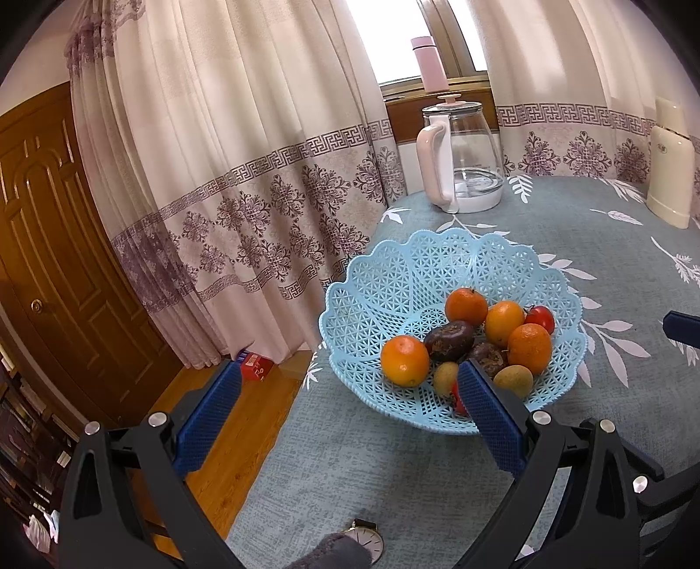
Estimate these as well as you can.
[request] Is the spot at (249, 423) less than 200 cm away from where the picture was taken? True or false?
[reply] true
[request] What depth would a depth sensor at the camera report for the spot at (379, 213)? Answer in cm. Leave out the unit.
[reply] 66.9
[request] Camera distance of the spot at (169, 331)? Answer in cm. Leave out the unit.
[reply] 121.5
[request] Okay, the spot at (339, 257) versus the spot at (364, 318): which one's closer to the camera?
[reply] spot at (364, 318)
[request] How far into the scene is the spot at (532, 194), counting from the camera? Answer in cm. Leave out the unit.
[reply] 40.7
